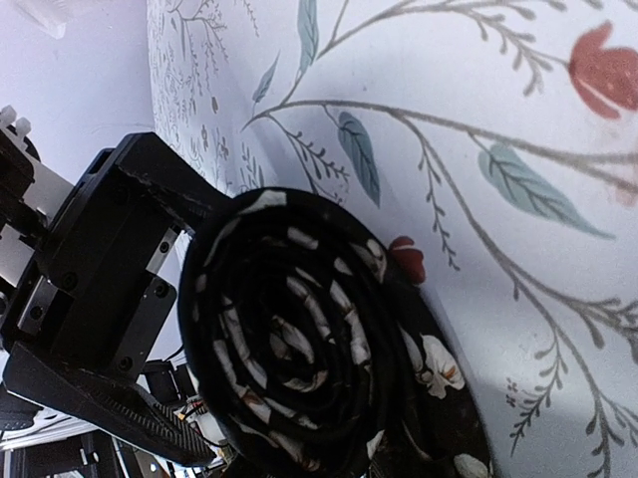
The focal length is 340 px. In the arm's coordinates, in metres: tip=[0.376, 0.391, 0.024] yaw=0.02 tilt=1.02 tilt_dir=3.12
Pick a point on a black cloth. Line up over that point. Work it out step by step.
Black cloth: at (322, 362)
Where the gripper would land: (325, 410)
Gap right in the image: about -0.001 m
Gap up in the image: about 0.021 m
Image right, in the arm's axes = (cos(yaw), sin(yaw)) = (cos(0.02), sin(0.02)) = (1.000, 0.020)
Image up, in the arm's axes = (-sin(yaw), cos(yaw)) = (-0.020, 1.000)
Move = gap right * image right + gap up * image up = -0.001 * (1.000, 0.020) + 0.021 * (-0.020, 1.000) = (-0.001, 0.021) m
New position = tip + move = (0.376, 0.391) + (-0.001, 0.021) = (0.375, 0.412) m
Length of the move = sqrt((-0.001)^2 + 0.021^2) = 0.021 m
Already lined up (within 0.02 m)? 0.021 >= 0.02, so no
